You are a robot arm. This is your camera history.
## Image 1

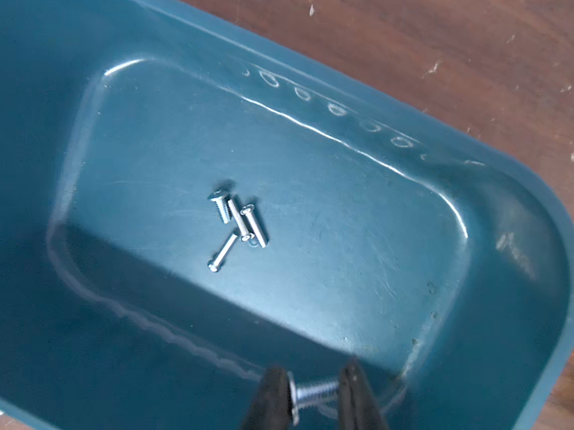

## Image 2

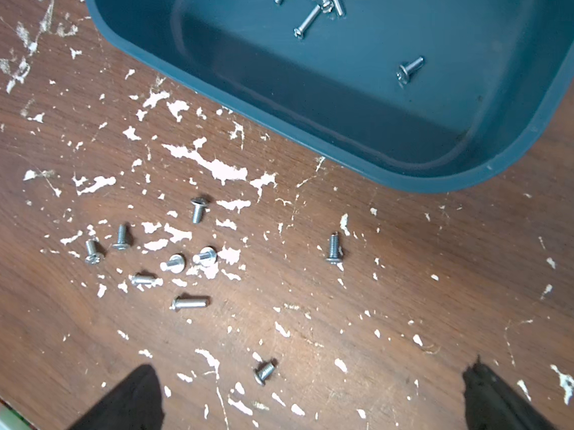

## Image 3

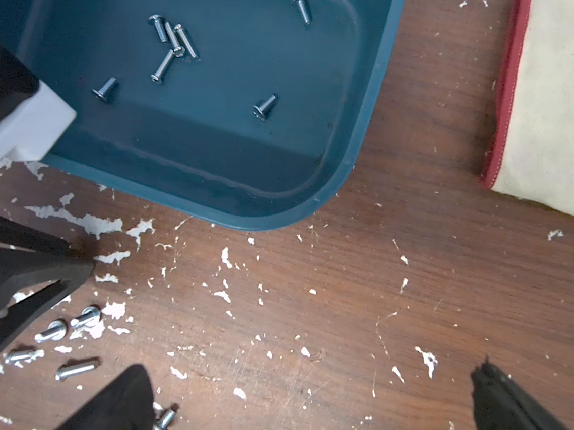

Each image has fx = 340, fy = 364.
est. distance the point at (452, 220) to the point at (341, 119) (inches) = 3.6
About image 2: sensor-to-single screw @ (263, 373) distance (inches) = 8.5
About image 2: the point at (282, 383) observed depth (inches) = 8.6
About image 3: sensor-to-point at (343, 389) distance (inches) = 8.4
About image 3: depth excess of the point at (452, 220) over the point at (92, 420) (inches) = 5.0
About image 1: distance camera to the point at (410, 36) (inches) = 6.4
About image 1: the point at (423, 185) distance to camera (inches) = 6.8
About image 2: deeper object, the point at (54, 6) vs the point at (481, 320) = point at (54, 6)
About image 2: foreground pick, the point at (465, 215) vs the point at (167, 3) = point at (465, 215)
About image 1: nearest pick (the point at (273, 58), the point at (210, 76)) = point at (273, 58)
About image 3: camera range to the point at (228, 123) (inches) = 8.7
